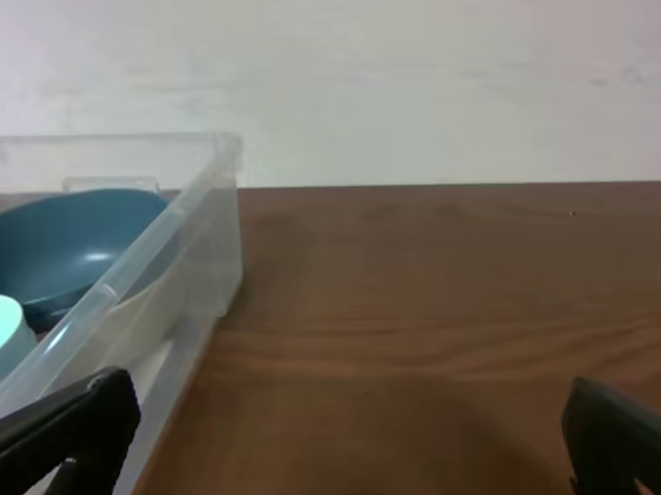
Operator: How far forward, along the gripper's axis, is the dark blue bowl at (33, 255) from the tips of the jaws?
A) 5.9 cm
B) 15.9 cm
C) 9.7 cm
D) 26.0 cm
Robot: D) 26.0 cm
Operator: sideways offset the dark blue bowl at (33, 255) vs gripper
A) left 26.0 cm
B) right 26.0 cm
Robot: A) left 26.0 cm
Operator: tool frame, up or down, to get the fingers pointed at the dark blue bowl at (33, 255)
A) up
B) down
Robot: B) down
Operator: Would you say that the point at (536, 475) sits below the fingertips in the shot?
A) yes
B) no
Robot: A) yes
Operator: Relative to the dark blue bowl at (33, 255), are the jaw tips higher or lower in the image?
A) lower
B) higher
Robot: A) lower
